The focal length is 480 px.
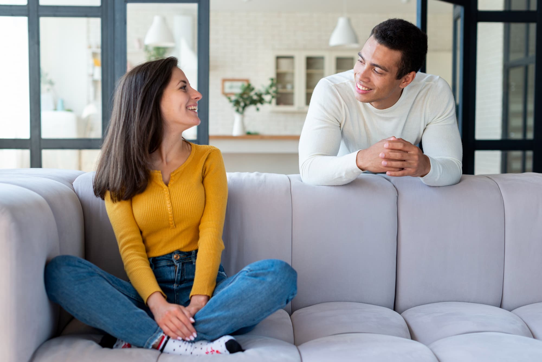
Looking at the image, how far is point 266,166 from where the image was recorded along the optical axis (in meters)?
5.65

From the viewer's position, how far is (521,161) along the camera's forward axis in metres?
2.88

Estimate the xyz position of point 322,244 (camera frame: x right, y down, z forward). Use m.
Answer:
(0.18, 0.22, 1.64)

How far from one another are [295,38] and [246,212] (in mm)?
6253

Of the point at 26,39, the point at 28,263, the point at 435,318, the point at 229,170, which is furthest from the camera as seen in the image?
the point at 229,170

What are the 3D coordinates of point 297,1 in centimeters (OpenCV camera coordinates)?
(38, -254, 674)

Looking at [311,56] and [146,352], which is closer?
[146,352]

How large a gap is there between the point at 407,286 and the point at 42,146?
1.99 meters

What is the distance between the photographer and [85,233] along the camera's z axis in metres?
1.62

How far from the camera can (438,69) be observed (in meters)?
7.20

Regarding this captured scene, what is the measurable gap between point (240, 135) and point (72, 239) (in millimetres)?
4261

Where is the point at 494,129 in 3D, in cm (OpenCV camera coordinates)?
(131, -30, 279)

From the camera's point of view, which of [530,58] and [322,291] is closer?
[322,291]

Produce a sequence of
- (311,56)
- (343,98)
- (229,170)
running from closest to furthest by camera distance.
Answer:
(343,98)
(229,170)
(311,56)

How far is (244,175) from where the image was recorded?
1.73 metres

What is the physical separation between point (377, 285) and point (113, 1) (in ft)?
6.42

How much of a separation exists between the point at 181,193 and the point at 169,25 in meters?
2.30

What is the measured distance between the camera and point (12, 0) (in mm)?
2477

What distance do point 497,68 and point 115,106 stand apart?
2.27 meters

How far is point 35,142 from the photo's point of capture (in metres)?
2.54

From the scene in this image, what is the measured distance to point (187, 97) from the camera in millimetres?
1515

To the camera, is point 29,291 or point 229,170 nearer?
point 29,291

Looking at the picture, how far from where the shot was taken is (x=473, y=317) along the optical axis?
1478mm
